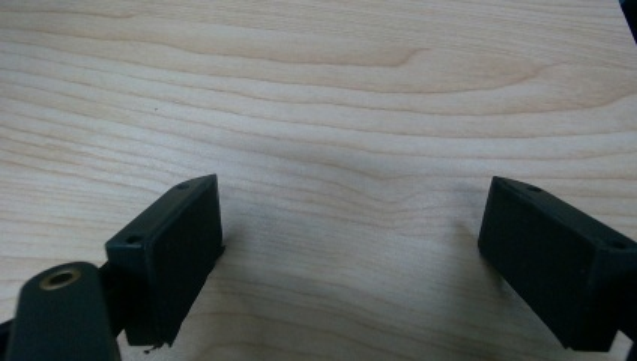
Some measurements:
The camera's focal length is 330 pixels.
* **the surface at (132, 33) vs the surface at (32, 184) farther:** the surface at (132, 33)
* **the surface at (394, 164) ↔ the surface at (132, 33) distance:** 130 millimetres
* **closer to viewer the surface at (394, 164) vs the surface at (132, 74):** the surface at (394, 164)
* **the surface at (296, 200) depth value:** 108 millimetres
* **the surface at (510, 163) depth from viewpoint:** 113 millimetres
* **direct distance the surface at (296, 200)–the surface at (32, 184):** 92 millimetres
